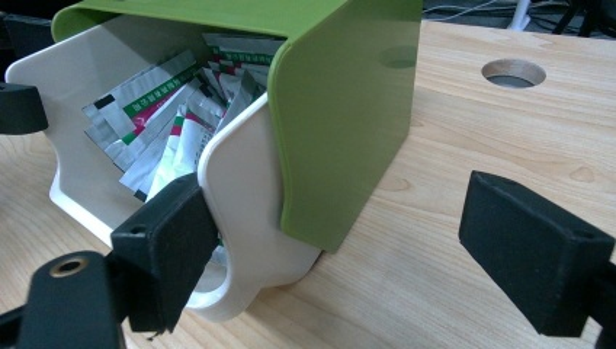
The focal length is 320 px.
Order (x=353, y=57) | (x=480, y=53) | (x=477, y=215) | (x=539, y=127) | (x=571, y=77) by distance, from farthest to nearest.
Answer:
(x=480, y=53), (x=571, y=77), (x=539, y=127), (x=353, y=57), (x=477, y=215)

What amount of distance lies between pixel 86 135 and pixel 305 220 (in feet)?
0.43

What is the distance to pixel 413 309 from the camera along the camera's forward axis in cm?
15.8

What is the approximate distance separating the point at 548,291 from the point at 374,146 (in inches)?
4.84

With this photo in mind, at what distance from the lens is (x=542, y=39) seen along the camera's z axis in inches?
12.26

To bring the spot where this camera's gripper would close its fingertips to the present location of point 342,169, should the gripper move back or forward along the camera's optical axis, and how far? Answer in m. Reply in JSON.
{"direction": "forward", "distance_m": 0.040}

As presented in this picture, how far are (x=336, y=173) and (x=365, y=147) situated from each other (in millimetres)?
32

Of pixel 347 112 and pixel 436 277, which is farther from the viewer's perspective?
pixel 436 277

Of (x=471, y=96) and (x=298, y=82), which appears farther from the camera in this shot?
(x=471, y=96)

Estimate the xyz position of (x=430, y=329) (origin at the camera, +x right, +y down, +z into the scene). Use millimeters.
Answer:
(59, 74, 150)

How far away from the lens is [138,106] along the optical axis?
18.1cm

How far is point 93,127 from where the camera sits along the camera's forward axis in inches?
6.67

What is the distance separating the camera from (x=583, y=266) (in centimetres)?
6.2

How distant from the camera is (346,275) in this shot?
175 millimetres

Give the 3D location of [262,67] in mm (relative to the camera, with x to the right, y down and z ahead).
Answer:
(-27, -62, 185)

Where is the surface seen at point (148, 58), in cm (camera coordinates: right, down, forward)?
(-9.4, -6.8, 18.6)

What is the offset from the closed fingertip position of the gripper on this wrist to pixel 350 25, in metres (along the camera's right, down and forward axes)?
(0.007, -0.062, 0.004)

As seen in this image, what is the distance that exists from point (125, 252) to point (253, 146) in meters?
0.04

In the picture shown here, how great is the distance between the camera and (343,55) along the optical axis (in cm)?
11.9

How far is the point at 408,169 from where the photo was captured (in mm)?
221

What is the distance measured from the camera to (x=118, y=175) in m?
0.18

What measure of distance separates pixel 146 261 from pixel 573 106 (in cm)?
30.3

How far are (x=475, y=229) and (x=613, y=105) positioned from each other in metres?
0.24

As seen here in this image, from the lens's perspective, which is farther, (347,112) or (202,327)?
(202,327)

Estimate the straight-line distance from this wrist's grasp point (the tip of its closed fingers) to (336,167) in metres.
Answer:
0.04

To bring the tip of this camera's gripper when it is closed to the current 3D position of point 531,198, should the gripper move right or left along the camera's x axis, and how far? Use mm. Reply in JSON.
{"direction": "right", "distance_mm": 45}

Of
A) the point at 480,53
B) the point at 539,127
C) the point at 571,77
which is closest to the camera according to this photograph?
the point at 539,127
